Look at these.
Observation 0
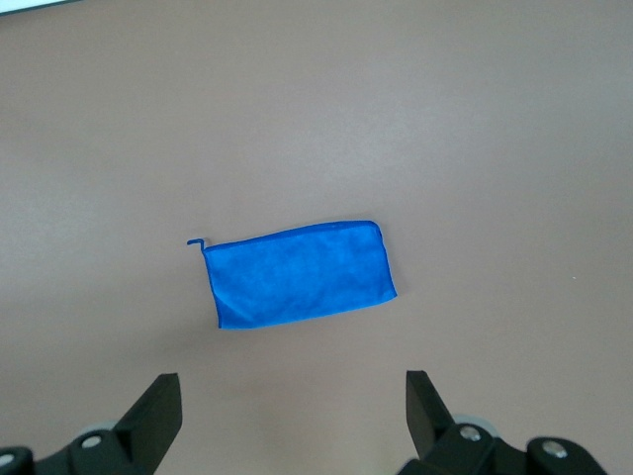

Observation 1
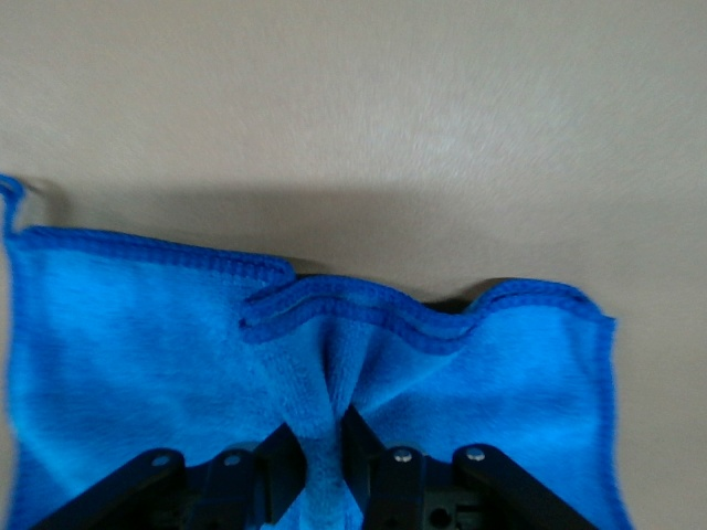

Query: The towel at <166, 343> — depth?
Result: Approximately 15.6 cm.
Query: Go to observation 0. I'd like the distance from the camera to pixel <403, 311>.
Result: Approximately 64.1 cm.
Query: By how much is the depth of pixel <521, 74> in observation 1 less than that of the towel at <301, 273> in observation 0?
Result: 48.6 cm.
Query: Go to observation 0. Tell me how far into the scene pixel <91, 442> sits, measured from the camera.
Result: Approximately 10.3 cm.
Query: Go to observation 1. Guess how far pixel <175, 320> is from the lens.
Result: Approximately 15.4 cm.
